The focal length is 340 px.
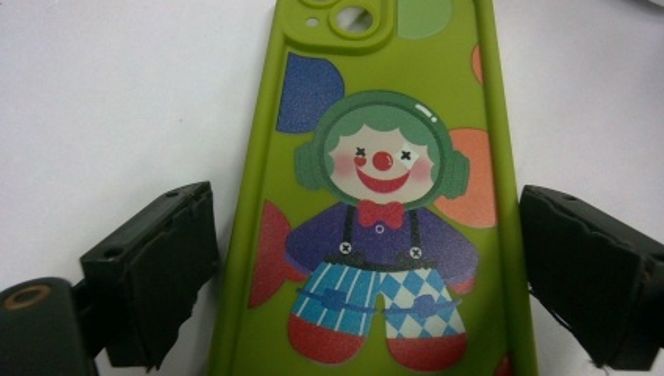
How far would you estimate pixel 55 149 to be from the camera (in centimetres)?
10.8

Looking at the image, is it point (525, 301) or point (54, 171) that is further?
point (54, 171)

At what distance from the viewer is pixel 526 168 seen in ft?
0.35

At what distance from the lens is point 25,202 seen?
0.10m

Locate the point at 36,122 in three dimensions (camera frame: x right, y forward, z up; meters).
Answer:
(-0.098, 0.112, 0.022)

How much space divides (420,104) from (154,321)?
82 mm

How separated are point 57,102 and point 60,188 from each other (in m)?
0.03

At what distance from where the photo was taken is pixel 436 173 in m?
0.09

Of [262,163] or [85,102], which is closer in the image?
[262,163]

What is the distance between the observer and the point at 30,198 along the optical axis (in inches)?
4.03

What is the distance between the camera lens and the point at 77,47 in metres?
0.12

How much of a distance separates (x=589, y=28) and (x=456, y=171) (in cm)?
9.5

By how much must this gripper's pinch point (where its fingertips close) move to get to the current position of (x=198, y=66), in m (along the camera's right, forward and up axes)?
(-0.058, 0.008, 0.050)

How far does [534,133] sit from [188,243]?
11.0 cm

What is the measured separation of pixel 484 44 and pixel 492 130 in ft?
0.10

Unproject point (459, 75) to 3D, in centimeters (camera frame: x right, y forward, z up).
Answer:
(3.7, 9.8, 3.2)

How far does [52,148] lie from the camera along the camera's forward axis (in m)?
0.11

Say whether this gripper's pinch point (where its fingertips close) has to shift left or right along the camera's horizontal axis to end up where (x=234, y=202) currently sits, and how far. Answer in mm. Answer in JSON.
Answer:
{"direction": "left", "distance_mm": 40}

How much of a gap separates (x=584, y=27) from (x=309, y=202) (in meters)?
0.13

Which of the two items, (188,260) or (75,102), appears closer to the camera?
(188,260)

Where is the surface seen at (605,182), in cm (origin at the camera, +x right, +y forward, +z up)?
(8.7, 10.6, 0.2)

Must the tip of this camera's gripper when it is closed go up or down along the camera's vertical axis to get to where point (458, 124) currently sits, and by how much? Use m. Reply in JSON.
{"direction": "up", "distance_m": 0.024}

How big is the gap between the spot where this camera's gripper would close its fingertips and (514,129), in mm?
57

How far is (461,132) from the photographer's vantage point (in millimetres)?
91

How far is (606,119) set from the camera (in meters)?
0.11
